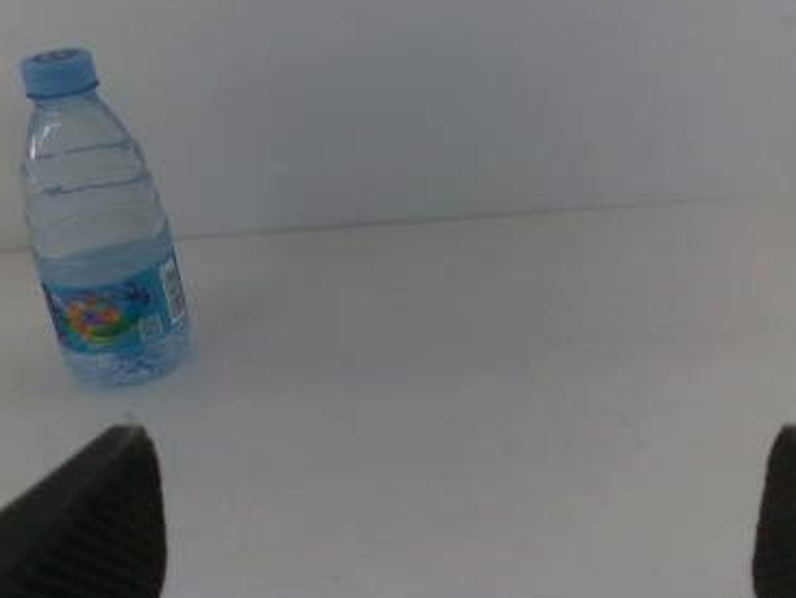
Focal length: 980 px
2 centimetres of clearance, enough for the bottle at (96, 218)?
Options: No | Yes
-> No
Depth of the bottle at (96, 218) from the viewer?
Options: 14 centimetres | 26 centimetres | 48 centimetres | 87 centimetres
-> 48 centimetres
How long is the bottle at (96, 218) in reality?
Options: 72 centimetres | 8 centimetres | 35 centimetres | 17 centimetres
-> 17 centimetres
